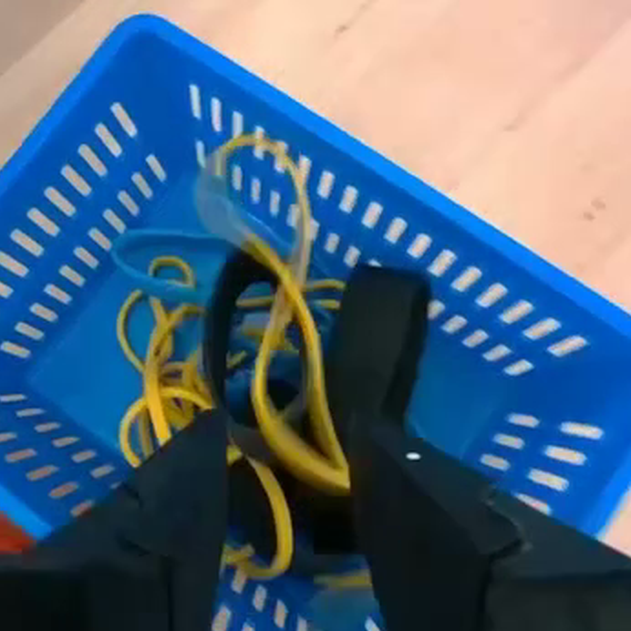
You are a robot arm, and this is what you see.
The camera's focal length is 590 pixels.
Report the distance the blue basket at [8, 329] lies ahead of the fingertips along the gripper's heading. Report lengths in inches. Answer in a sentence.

The forward distance from the fingertips along the approach axis to the blue basket at [8, 329] is 2.5 inches.

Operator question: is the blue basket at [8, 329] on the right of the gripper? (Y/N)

N

